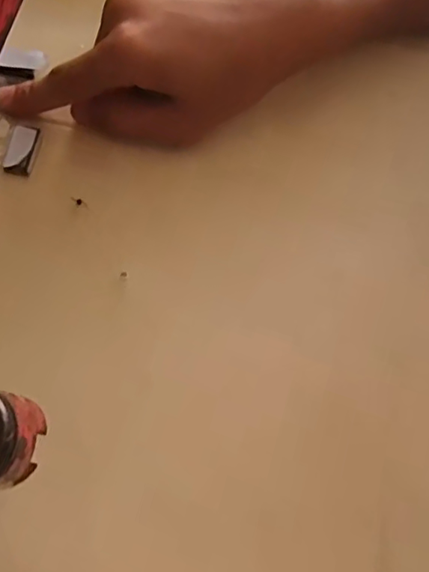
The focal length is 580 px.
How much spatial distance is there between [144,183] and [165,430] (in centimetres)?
11.3

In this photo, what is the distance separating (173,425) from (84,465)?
0.04 metres

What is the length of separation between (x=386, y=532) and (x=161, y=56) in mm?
218

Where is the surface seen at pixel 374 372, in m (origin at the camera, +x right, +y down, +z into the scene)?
(0.071, 0.035, 0.280)

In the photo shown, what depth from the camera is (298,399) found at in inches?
10.83

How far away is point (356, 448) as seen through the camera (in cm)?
27.0

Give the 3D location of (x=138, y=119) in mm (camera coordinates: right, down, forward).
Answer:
(-38, -85, 275)

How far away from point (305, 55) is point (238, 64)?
0.04m

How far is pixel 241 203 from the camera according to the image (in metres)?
0.29

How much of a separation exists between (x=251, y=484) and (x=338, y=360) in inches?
2.62

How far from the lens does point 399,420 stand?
27.4cm

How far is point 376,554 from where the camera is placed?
255 millimetres

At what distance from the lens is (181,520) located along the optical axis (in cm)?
24.9

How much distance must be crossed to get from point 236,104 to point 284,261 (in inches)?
3.18

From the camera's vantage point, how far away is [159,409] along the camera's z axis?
0.26 metres

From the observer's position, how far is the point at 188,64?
0.25m

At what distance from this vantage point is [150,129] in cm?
27.9

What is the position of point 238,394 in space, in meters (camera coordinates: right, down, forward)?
(0.009, 0.045, 0.272)
